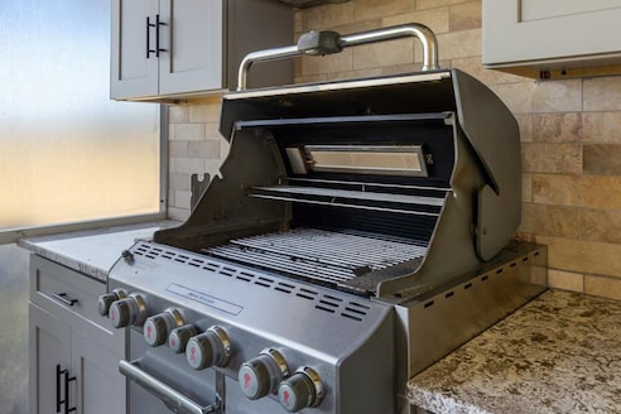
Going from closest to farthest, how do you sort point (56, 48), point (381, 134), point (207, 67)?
point (381, 134), point (207, 67), point (56, 48)

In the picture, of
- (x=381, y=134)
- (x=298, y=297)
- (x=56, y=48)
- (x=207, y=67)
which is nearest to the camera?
(x=298, y=297)

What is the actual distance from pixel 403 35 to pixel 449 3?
0.53m

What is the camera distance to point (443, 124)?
127 centimetres

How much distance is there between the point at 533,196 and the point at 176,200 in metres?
1.81

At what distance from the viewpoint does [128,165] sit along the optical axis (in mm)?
2588

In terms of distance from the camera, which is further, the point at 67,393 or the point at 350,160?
the point at 67,393

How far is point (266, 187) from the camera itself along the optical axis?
164 centimetres

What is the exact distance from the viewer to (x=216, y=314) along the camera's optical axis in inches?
43.9

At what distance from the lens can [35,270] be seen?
6.91 ft

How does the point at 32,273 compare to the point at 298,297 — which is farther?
the point at 32,273

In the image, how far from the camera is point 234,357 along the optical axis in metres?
1.08

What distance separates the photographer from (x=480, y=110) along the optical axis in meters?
1.13

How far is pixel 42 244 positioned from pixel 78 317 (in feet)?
1.30

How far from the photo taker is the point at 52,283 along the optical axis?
2.00m

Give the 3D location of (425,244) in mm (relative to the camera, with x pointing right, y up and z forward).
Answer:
(312, -100, 1395)

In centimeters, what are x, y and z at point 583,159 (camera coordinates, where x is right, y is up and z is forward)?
(75, 13, 141)

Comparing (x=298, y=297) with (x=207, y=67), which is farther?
(x=207, y=67)

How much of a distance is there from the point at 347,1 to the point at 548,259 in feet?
3.76

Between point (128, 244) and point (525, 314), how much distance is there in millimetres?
1507

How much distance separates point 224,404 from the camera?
1.22 meters

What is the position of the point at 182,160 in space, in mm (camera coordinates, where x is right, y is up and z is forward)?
(-664, 239, 2662)

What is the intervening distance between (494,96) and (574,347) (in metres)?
0.58
